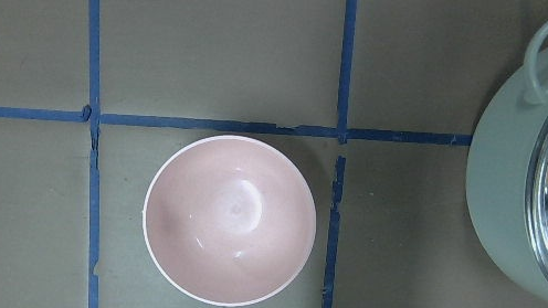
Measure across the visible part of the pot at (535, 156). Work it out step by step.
Actual span ≈ 20.5 cm
Opposite edges: (534, 34), (534, 294)
Span in the image = 294 − 34 = 260 px
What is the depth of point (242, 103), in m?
0.49
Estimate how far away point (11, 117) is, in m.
0.50
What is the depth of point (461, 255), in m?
0.50
